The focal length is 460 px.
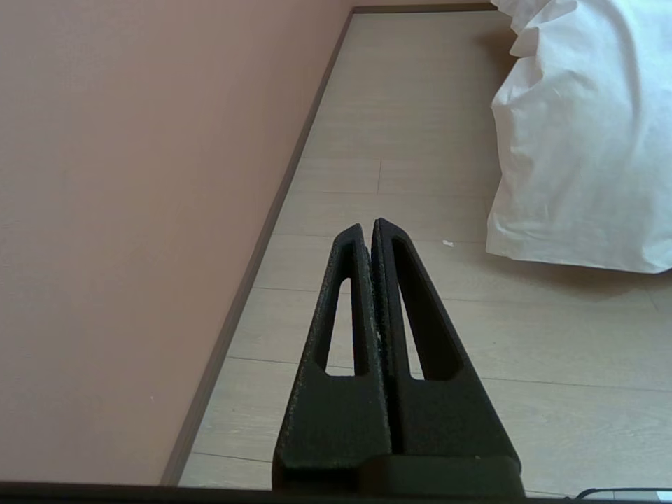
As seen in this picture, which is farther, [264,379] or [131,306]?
[264,379]

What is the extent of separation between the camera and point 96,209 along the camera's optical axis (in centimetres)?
50.7

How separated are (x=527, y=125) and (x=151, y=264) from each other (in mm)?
665

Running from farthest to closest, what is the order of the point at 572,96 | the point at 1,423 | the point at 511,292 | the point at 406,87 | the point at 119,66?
the point at 406,87 > the point at 511,292 > the point at 572,96 > the point at 119,66 > the point at 1,423

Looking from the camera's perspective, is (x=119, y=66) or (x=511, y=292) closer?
(x=119, y=66)

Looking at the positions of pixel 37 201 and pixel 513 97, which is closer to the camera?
pixel 37 201

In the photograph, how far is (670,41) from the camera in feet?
2.303

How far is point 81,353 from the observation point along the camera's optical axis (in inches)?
19.37

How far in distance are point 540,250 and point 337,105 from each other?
3.711 feet

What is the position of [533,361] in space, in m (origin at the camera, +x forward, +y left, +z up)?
(0.868, -0.374, -0.207)

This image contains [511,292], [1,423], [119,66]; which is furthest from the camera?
[511,292]

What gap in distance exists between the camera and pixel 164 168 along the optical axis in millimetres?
652

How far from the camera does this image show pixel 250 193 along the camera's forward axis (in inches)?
40.94

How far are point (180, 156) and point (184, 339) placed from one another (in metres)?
0.293

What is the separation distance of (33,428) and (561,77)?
859 millimetres

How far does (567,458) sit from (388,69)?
1.798 meters

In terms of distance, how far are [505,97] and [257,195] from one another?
0.571 meters

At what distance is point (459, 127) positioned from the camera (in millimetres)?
1608

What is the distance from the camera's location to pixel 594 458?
28.49 inches

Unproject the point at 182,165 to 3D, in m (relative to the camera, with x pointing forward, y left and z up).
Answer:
(0.706, 0.237, 0.134)

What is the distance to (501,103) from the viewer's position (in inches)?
32.71

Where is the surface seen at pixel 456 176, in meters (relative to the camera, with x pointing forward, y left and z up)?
(1.371, -0.359, 0.225)

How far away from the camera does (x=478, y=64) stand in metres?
2.067
